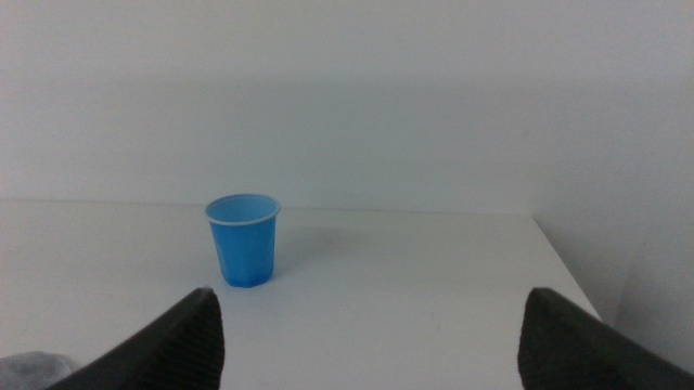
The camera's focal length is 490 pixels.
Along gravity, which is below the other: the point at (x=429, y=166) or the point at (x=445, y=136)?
the point at (x=429, y=166)
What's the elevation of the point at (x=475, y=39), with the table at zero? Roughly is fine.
22 cm
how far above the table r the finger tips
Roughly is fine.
19 cm
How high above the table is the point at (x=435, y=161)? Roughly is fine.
7 cm
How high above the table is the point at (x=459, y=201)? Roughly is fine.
2 cm
